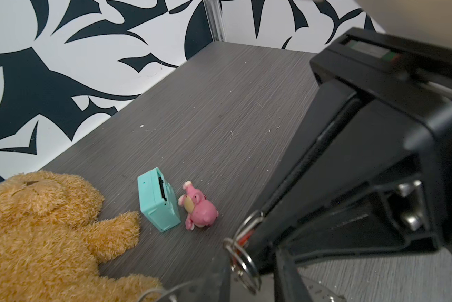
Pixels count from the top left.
To make the teddy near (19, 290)'s bounding box enclose the pink toy as well, do you extend it on the right or left side?
(a) right
(b) left
(a)

If the gripper ignored the item closer to the image's bottom edge, which of the pink toy or the teddy would it pick?
(a) the teddy
(b) the pink toy
(b)

If the photo were cut along a vertical line running between the pink toy and the teddy, which piece would hold the pink toy, the right or left one?
(a) left
(b) right
(b)

